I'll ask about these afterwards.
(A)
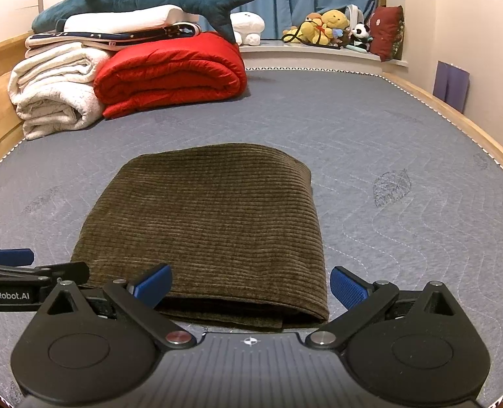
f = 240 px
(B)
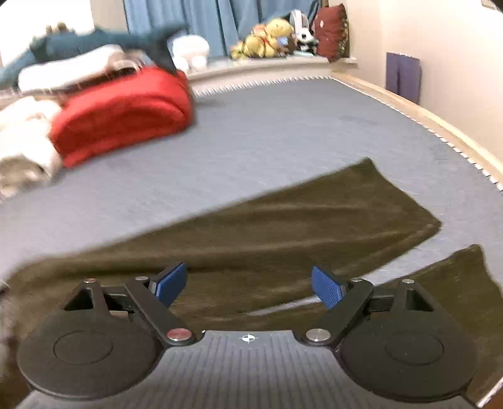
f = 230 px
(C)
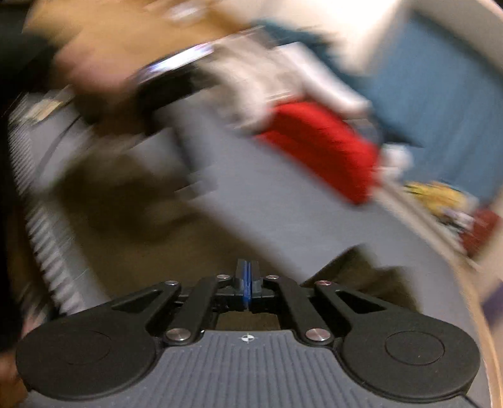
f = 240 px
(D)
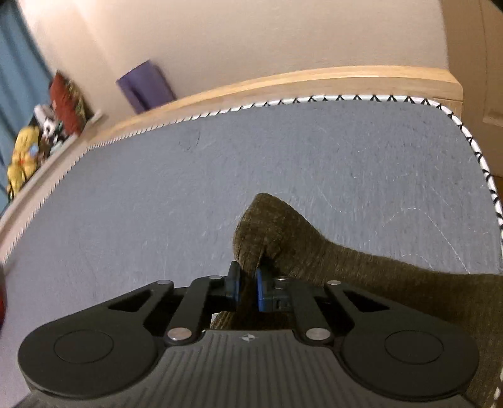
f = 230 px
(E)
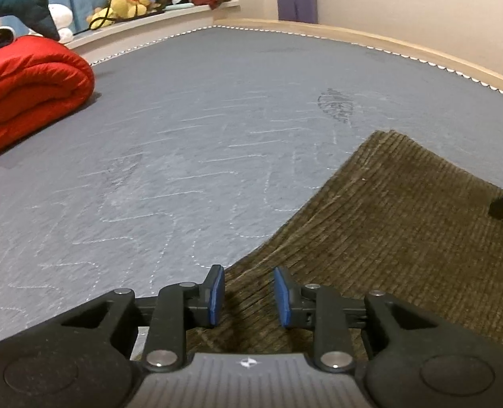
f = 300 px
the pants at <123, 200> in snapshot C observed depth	31.7 cm
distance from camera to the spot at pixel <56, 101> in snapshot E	62.5 cm
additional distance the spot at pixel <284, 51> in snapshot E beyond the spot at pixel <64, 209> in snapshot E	51.2 cm
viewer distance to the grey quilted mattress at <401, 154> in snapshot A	51.9 cm
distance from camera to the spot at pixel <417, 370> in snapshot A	3.6 cm
